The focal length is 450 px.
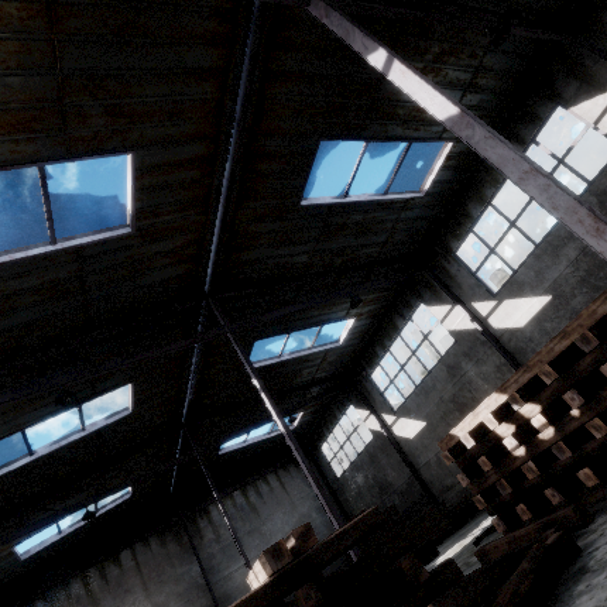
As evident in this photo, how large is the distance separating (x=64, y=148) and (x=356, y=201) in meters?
7.43

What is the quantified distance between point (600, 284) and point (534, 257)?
188 centimetres

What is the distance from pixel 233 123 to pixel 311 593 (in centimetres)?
796

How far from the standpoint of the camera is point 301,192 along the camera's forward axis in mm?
11316

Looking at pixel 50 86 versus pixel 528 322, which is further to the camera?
pixel 528 322

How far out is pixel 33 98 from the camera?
21.3ft

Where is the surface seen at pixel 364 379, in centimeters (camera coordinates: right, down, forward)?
(294, 345, 2133)

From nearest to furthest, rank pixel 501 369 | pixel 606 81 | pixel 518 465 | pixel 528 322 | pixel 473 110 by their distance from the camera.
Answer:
1. pixel 518 465
2. pixel 606 81
3. pixel 473 110
4. pixel 528 322
5. pixel 501 369

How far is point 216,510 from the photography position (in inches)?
968

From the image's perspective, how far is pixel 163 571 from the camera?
73.3 ft

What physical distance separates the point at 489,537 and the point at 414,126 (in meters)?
9.92

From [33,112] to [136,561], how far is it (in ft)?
72.1

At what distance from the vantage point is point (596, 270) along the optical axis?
37.8 ft

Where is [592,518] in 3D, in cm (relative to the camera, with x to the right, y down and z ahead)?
(372, 274, 582)

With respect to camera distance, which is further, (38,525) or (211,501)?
(211,501)

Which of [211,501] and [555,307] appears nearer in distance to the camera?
[555,307]

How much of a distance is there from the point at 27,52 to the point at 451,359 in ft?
49.0

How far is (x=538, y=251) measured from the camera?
12679mm

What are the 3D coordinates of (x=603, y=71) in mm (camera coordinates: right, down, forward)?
(7119, -5528, 10156)

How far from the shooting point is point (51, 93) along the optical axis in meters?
6.60

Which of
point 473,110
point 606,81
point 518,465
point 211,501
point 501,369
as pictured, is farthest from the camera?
point 211,501

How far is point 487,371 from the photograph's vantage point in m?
15.3

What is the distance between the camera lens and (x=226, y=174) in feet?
32.3
